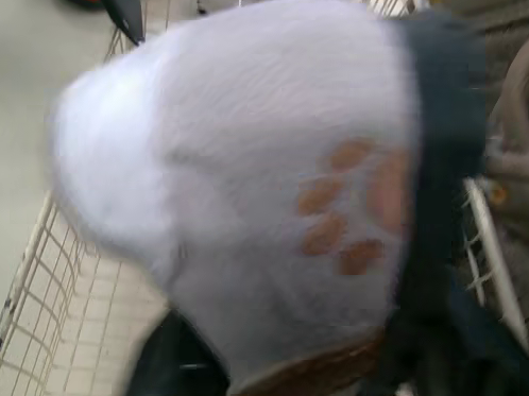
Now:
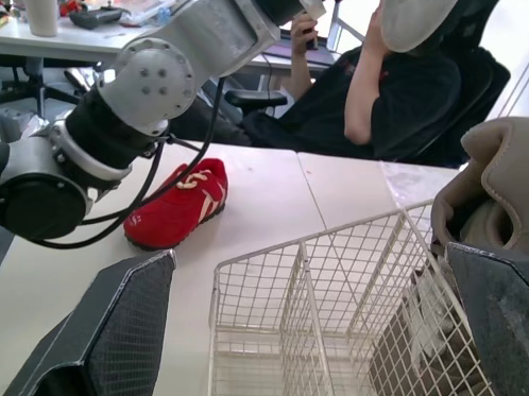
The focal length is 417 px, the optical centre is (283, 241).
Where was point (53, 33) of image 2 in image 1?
out of view
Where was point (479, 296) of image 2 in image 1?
on the gripper
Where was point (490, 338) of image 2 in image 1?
on the gripper
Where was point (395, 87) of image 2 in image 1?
out of view
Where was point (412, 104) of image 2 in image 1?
out of view
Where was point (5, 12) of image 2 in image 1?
out of view
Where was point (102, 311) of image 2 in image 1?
on the gripper
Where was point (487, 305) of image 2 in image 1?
on the gripper
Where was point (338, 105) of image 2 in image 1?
out of view
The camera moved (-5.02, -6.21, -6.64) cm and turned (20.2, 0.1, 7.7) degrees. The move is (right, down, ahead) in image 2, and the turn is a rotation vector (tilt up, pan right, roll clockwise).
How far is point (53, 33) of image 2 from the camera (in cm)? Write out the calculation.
In image 1: out of view, so can't triangulate
Estimated depth ≈ 105.5 cm
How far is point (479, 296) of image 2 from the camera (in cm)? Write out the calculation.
In image 1: it moves with the camera, so can't triangulate
Estimated depth ≈ 8.8 cm
